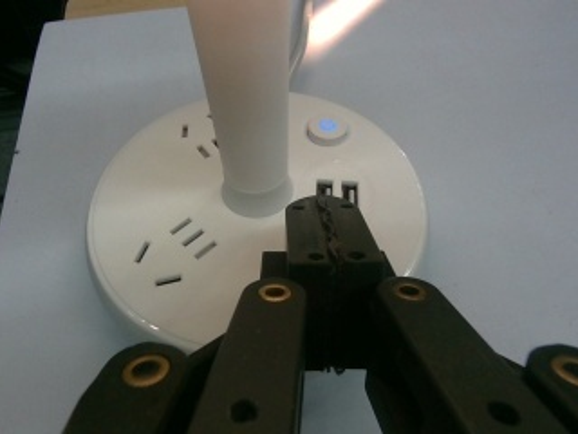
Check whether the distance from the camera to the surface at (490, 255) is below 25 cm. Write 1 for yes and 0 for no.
1
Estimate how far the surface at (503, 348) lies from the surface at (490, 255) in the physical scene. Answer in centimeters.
3.7
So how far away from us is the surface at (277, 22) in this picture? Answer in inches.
3.3
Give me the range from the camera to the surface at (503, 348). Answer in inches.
5.3
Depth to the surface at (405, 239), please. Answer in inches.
4.9
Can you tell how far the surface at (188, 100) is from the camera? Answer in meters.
0.213
